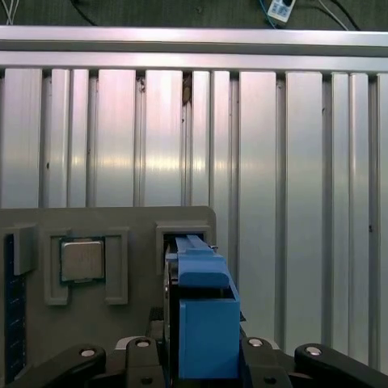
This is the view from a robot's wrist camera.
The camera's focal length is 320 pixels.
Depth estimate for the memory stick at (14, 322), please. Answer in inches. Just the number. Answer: 9.1
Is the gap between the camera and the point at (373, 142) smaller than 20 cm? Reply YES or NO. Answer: NO.
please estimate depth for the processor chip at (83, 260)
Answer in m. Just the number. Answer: 0.245
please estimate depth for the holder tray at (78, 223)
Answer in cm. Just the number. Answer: 25.3
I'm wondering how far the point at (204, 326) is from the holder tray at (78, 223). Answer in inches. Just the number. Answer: 6.8
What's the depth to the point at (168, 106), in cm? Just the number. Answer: 27.3
